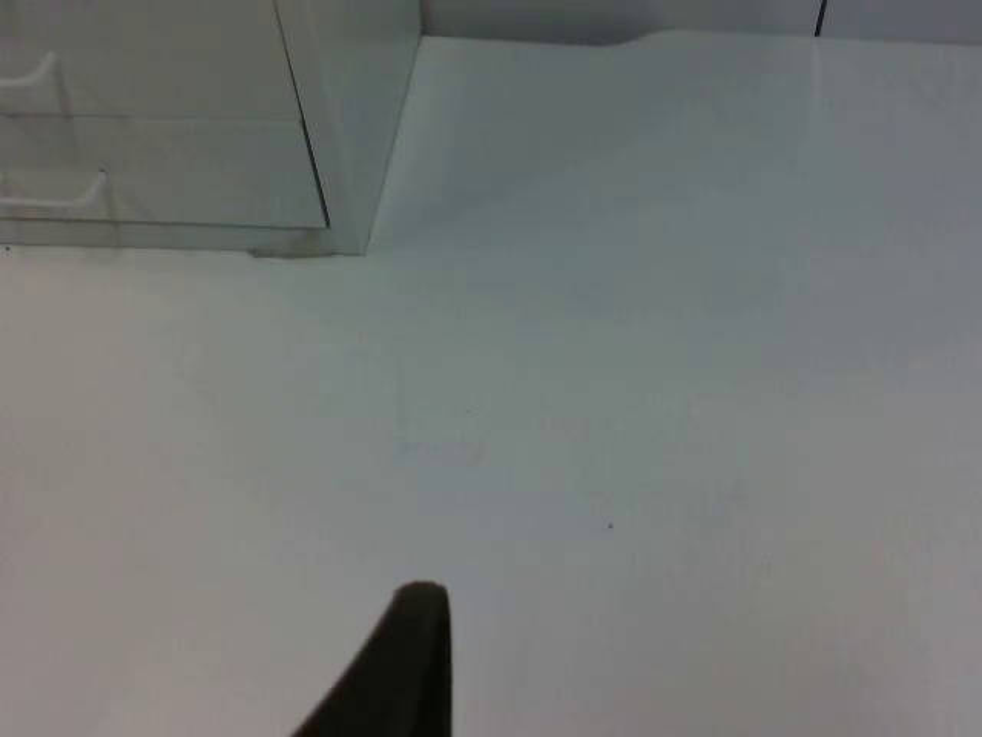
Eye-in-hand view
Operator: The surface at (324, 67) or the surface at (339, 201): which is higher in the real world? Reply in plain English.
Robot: It's the surface at (324, 67).
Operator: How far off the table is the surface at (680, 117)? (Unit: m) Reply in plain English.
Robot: Its height is 0.000 m.
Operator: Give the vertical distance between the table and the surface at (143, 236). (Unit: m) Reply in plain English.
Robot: It's 0.016 m up.
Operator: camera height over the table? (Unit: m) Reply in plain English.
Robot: The camera is at 0.389 m.
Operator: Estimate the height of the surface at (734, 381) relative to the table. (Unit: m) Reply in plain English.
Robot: It's 0.000 m up.
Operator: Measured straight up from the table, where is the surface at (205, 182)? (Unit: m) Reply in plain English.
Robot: Its height is 0.057 m.
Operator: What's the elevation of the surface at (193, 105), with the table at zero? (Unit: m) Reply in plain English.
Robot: It's 0.109 m up.
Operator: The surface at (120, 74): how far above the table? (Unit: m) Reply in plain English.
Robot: Its height is 0.127 m.
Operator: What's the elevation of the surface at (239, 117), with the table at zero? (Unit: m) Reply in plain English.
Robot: Its height is 0.102 m.
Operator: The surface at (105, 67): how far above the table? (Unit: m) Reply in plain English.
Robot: Its height is 0.132 m.
